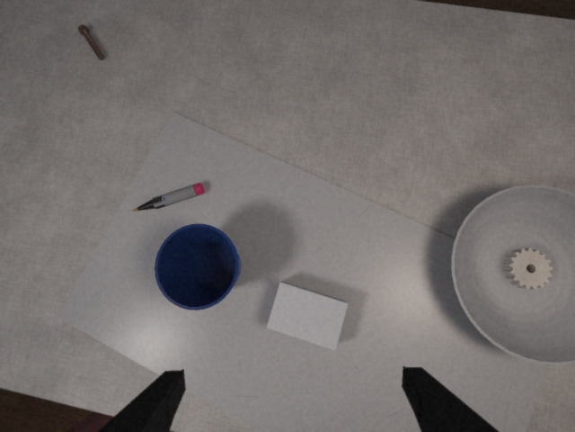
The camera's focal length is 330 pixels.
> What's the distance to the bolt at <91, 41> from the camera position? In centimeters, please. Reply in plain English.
The bolt at <91, 41> lies at roughly 44.0 centimeters from the camera.
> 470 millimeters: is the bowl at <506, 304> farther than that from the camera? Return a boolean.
false
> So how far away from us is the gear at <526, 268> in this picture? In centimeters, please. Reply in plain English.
From the viewpoint of this photo, the gear at <526, 268> is 36.4 centimeters away.
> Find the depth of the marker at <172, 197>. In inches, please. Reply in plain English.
In camera coordinates, the marker at <172, 197> has a depth of 15.4 inches.
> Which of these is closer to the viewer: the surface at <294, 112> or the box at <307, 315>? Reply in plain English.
In this photo, of the surface at <294, 112> and the box at <307, 315>, the one closer to the camera is the box at <307, 315>.
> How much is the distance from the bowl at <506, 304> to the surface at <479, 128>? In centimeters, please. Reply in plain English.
Between the bowl at <506, 304> and the surface at <479, 128>, the distance is 20.8 centimeters.
